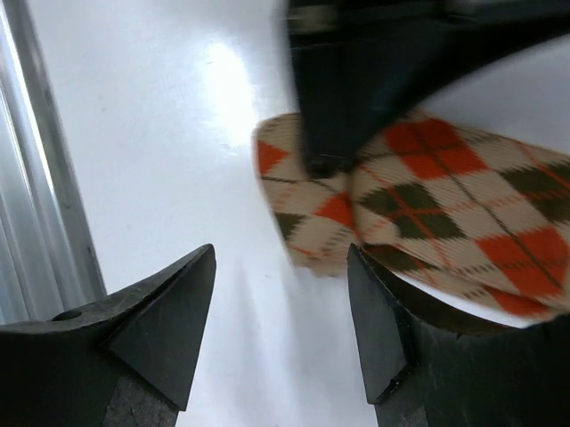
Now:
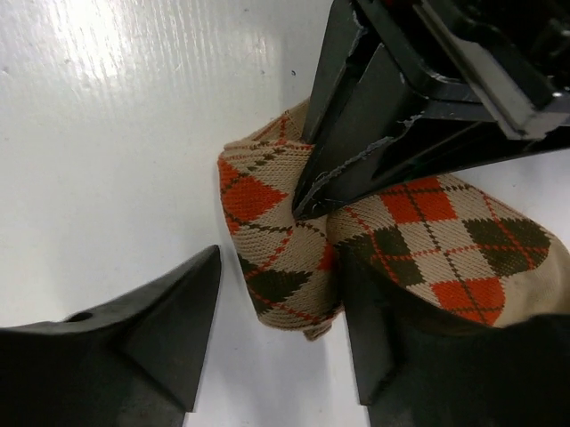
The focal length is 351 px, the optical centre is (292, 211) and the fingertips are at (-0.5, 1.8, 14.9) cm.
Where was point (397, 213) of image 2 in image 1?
[420, 171]
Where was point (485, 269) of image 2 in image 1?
[537, 218]
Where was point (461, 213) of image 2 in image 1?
[494, 164]
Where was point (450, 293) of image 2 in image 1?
[497, 246]
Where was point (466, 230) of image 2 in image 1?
[504, 181]
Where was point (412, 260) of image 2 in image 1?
[445, 213]
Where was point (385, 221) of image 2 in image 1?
[407, 179]
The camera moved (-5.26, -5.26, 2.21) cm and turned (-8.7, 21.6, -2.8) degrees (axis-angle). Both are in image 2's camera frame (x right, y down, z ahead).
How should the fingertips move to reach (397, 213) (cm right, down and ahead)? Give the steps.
Match in image 1: (420, 171)
Lens distortion: small
Without the rotation = (420, 171) rotated by (8.7, -21.6, 2.8) degrees = (287, 122)
Parallax in x = 287 - 397 = -110 px
Pixels from centre = 287 - 292 = -5 px
Depth = (focal length * move right - pixels from centre * move ahead) / parallax = (351 * (-5.26) - (-5) * 2.21) / (-110) = (-1846.26 - (-11.05)) / (-110) = -1835.21 / (-110) = 16.7 cm
Right of the camera = (x - centre x) * depth / focal length = (397 - 292) * 16.7 / 351 = 5.0 cm
Down from the camera = (y - centre y) * depth / focal length = (213 - 211) * 16.7 / 351 = 0.1 cm
Offset = (right, down, depth) - fingertips = (5.0, 0.1, 16.7) - (-0.5, 1.8, 14.9) = (5.5, -1.7, 1.8) cm
Between the fingers? no
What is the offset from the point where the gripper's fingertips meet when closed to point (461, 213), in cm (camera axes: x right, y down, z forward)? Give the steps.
Match in image 1: (494, 164)
Lens distortion: small
Without the rotation = (494, 164) rotated by (8.7, -21.6, 2.8) degrees = (349, 123)
Parallax in x = 349 - 461 = -112 px
Pixels from centre = 349 - 292 = 57 px
Depth = (focal length * move right - pixels from centre * move ahead) / parallax = (351 * (-5.26) - 57 * 2.21) / (-112) = (-1846.26 - 125.97) / (-112) = -1972.23 / (-112) = 17.6 cm
Right of the camera = (x - centre x) * depth / focal length = (461 - 292) * 17.6 / 351 = 8.5 cm
Down from the camera = (y - centre y) * depth / focal length = (213 - 211) * 17.6 / 351 = 0.1 cm
Offset = (right, down, depth) - fingertips = (8.5, 0.1, 17.6) - (-0.5, 1.8, 14.9) = (9.0, -1.7, 2.7) cm
Between the fingers? no
